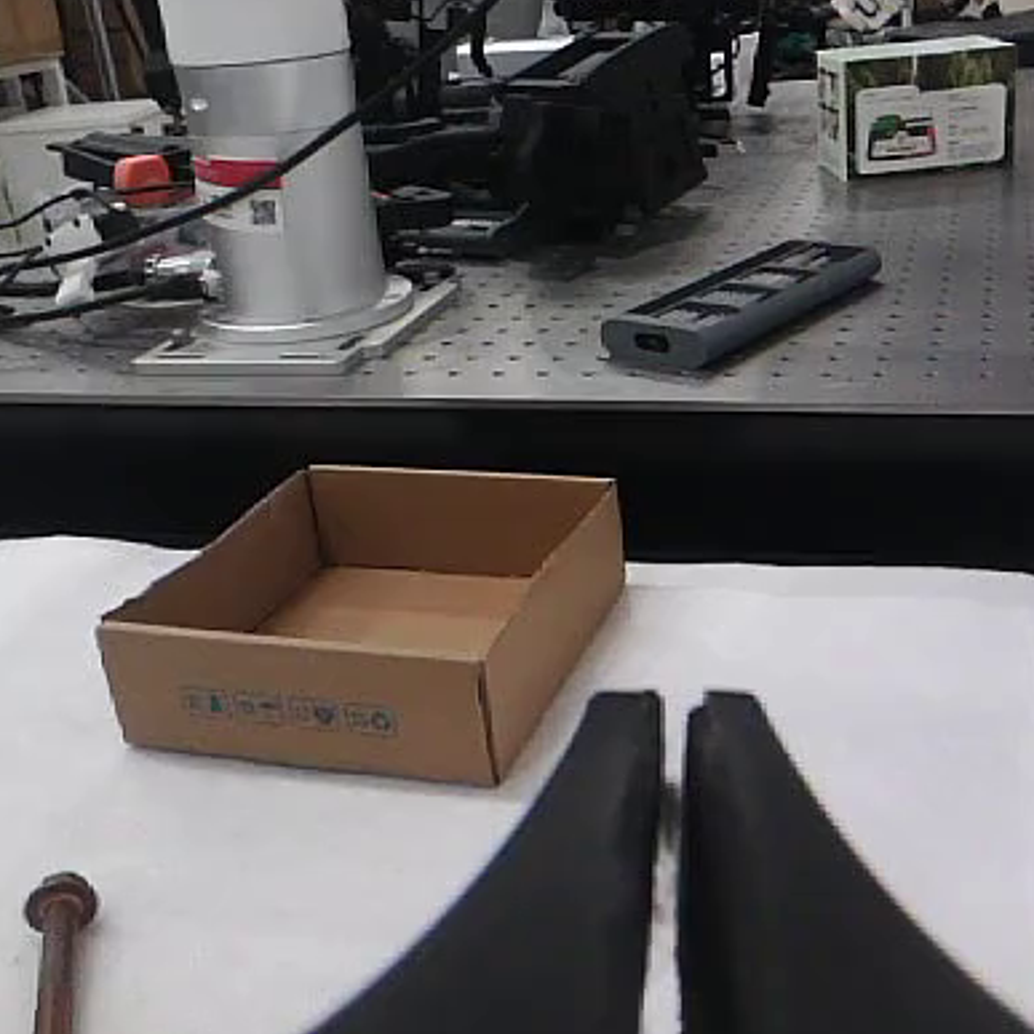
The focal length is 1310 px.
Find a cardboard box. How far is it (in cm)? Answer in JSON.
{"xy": [388, 618], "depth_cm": 55.7}
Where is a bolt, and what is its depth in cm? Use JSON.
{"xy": [62, 904], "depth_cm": 39.7}
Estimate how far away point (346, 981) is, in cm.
37.3
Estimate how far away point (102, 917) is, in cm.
40.8
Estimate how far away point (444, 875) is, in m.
0.41
